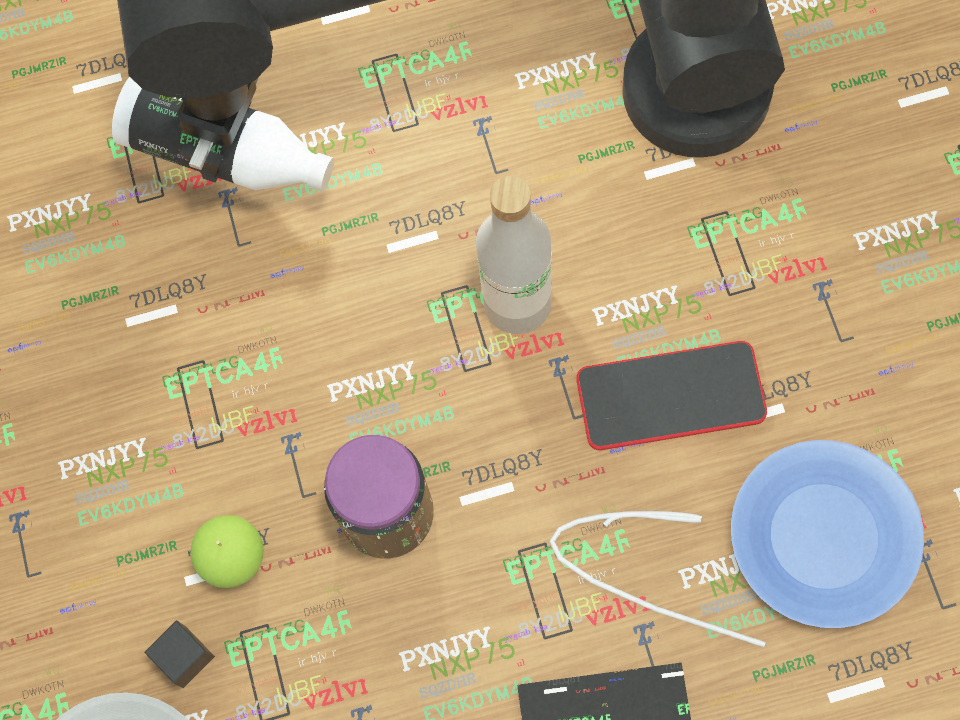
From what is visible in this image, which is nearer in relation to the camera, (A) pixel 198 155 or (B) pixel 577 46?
(A) pixel 198 155

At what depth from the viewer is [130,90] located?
1.335 m

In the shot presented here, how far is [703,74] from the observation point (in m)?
1.300

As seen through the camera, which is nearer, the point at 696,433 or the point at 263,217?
the point at 696,433

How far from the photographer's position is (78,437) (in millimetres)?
1379

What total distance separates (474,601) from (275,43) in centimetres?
55.7

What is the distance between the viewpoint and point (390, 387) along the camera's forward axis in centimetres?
138.0

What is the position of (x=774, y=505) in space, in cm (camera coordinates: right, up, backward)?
(24.5, -12.1, -132.6)

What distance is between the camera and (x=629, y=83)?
142.1 cm

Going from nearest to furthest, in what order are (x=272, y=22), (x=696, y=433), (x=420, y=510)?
(x=272, y=22)
(x=420, y=510)
(x=696, y=433)

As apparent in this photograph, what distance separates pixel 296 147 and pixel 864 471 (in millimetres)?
546

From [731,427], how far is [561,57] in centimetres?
38.4

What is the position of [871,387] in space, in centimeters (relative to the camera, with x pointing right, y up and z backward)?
(33.4, -2.3, -136.0)

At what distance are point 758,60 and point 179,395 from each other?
1.862 feet

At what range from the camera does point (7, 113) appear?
148.0 centimetres

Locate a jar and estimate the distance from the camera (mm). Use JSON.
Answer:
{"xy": [379, 496], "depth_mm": 1227}

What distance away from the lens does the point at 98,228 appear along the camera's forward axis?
4.723 feet

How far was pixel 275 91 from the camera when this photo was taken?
1.474 metres
